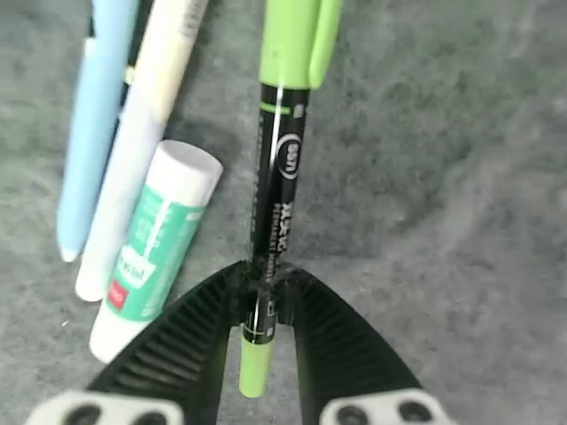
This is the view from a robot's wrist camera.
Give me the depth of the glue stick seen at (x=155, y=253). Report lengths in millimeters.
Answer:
about 122 millimeters
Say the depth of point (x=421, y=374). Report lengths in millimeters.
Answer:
about 165 millimeters
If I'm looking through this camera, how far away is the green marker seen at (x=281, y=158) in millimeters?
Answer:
about 98 millimeters
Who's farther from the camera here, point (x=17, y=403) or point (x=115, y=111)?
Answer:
point (x=17, y=403)
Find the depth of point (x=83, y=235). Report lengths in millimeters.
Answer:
about 132 millimeters
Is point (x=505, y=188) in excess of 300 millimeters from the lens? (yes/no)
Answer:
no
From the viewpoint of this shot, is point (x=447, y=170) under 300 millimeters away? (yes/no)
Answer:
yes
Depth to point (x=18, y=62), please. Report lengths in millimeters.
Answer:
about 116 millimeters
